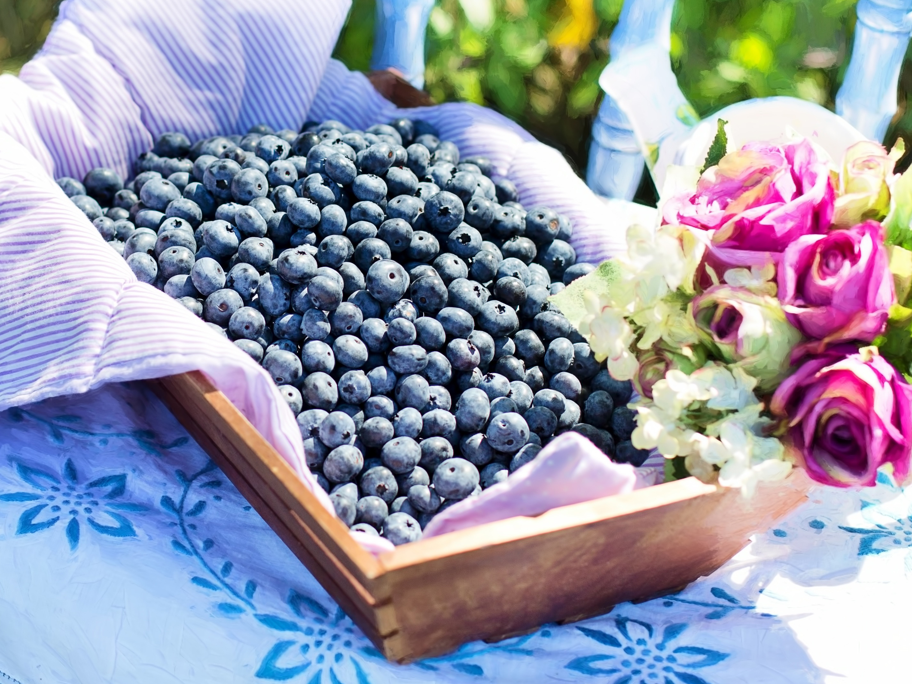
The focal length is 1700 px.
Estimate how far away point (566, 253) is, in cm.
84.2
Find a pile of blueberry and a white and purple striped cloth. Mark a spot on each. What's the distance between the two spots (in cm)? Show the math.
Pile of blueberry: pixel (373, 301), depth ≈ 78.7 cm
White and purple striped cloth: pixel (109, 104), depth ≈ 88.6 cm
Difference across the image ≈ 17.6 cm
Depth difference = 88.6 - 78.7 = 9.9 cm
Straight-line distance = √(difference across the image² + depth difference²) = √(17.6² + 9.9²) = 20.2 cm
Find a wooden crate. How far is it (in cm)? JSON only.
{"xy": [486, 554], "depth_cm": 64.4}
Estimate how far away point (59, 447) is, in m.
0.76
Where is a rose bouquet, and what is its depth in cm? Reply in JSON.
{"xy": [814, 317], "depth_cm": 68.4}
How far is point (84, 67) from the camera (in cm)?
88.8
